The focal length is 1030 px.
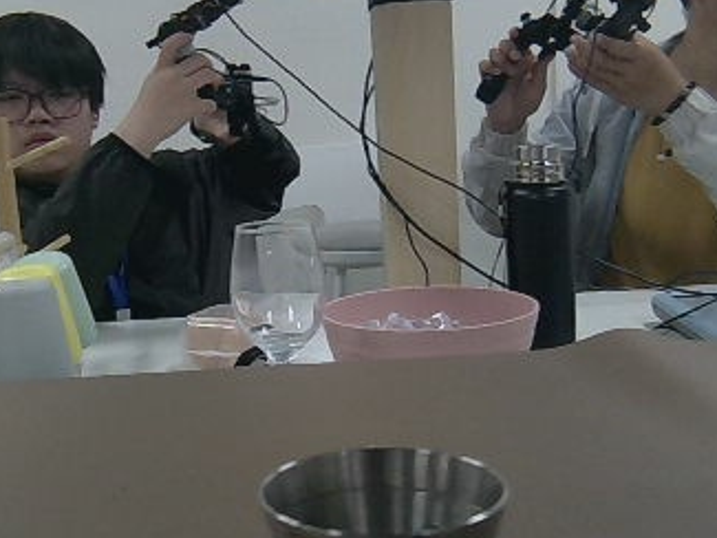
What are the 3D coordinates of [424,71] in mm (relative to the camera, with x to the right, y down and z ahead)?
(81, -245, 1306)

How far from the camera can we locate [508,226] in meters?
1.107

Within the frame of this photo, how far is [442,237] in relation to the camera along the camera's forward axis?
1.330 meters

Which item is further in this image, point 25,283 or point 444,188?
point 444,188

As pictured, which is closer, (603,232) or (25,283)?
(25,283)

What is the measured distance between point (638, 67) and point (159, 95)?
2.017 feet

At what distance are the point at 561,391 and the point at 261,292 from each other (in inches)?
10.13

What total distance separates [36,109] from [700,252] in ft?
3.352

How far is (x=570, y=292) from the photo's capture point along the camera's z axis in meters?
1.106

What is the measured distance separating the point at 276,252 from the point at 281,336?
0.218 ft

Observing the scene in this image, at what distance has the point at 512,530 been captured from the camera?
44.8cm

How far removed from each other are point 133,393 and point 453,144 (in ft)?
2.419

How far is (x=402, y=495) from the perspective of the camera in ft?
0.692

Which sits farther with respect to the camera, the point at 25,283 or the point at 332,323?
the point at 332,323

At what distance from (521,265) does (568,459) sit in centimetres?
57.9

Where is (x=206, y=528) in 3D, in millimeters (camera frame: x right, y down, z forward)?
(-69, 119, 460)

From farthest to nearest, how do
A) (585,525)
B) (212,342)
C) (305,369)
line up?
(212,342)
(305,369)
(585,525)

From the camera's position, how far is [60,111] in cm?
146.4

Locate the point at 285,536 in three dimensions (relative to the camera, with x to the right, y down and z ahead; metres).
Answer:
(-0.013, 0.048, 0.182)

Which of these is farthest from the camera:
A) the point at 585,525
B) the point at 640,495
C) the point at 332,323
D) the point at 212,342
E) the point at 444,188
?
the point at 444,188

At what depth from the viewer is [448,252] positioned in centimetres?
133.3

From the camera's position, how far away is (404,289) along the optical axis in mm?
1038

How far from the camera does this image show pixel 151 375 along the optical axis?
0.723 meters
